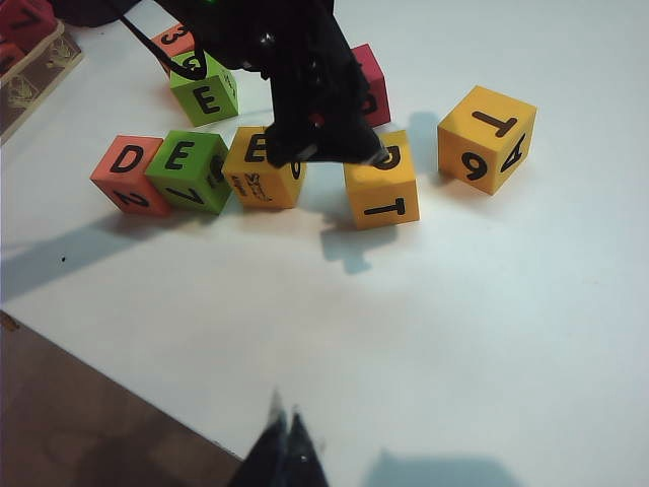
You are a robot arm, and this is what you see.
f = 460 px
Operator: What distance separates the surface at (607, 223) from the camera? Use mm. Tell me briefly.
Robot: Depth: 327mm.
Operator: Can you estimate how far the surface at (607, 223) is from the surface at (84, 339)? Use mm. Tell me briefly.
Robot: Close to 405mm.
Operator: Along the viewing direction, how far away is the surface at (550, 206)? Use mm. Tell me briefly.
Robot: Somewhere near 344mm.
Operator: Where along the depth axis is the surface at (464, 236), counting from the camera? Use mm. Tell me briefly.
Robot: 346mm from the camera.
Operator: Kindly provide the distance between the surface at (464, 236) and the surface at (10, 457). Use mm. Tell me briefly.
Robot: Straight line: 1315mm.
